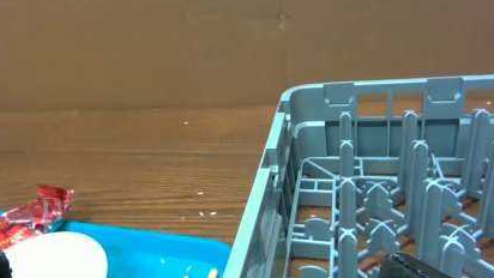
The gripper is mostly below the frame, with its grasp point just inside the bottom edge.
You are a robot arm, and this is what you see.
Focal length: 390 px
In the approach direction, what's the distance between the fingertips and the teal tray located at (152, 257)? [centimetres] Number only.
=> 20.9
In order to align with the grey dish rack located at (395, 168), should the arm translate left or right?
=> right
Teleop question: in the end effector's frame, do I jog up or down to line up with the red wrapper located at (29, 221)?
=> down
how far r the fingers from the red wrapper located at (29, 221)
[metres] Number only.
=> 0.362
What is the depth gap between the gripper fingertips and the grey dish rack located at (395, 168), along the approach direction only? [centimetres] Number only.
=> 28.0
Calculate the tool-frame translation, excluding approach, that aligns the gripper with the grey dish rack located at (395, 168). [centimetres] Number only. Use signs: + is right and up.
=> (20.6, -13.3)
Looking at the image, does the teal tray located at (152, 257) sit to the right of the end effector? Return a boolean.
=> False
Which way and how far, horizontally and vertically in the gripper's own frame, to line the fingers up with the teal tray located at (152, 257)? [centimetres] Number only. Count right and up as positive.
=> (-4.1, -18.8)
